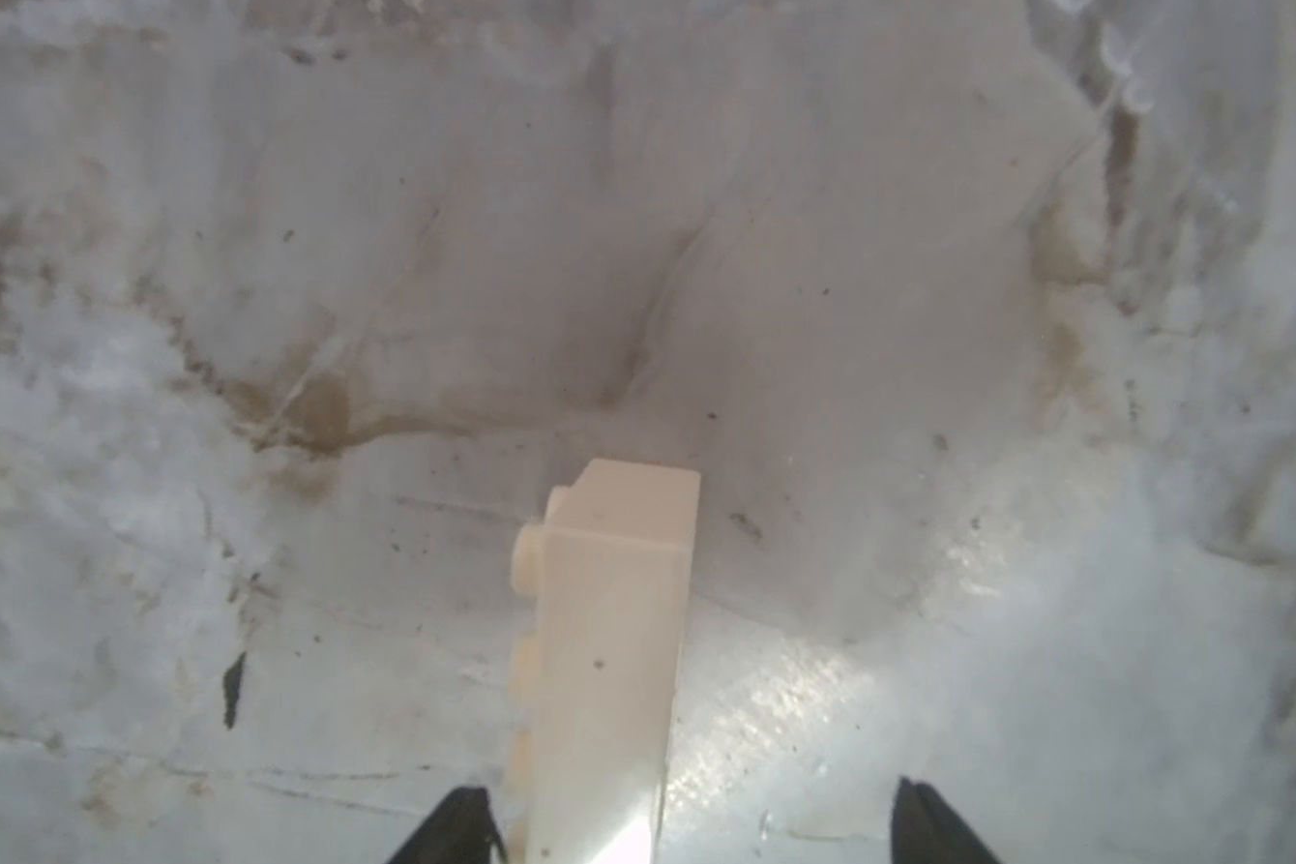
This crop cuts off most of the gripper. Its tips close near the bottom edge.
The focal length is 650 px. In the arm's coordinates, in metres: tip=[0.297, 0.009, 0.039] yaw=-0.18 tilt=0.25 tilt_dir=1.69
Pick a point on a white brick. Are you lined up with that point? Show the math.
White brick: pixel (601, 705)
Where the gripper would land: (711, 701)
Offset right in the picture ≈ -0.013 m
Offset up in the picture ≈ 0.019 m
Picture right, in the arm's axes = (cos(yaw), sin(yaw)) = (cos(-0.18), sin(-0.18)) = (0.984, -0.179)
Picture up, in the arm's axes = (-sin(yaw), cos(yaw)) = (0.179, 0.984)
Move = offset right × picture right + offset up × picture up = -0.013 × (0.984, -0.179) + 0.019 × (0.179, 0.984) = (-0.009, 0.021) m
New position = tip + move = (0.297, 0.009) + (-0.009, 0.021) = (0.288, 0.030) m
Distance to move = √((-0.009)² + 0.021²) = 0.023 m
Lined up (within 0.02 m)? 0.023 ≥ 0.02, so no
